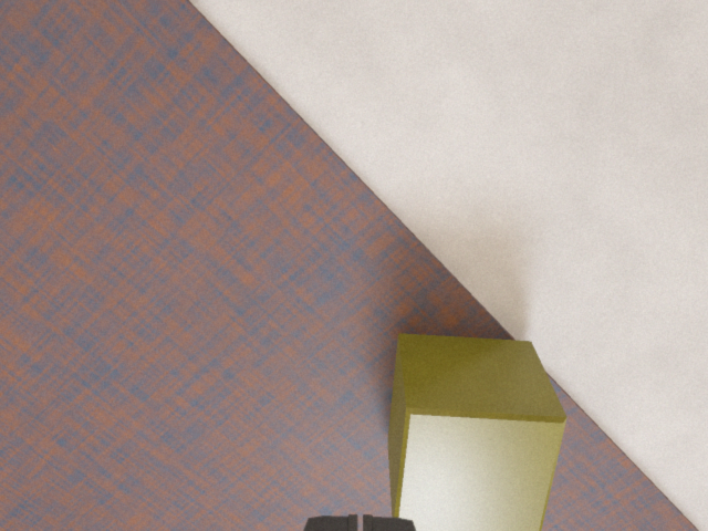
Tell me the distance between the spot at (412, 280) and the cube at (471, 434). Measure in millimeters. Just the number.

63

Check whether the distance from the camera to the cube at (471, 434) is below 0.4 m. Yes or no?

Yes.

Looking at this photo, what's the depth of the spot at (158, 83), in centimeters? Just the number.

22.7

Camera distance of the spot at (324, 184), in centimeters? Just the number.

24.0

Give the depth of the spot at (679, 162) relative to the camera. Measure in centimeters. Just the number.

23.9

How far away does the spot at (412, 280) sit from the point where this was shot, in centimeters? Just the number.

25.5

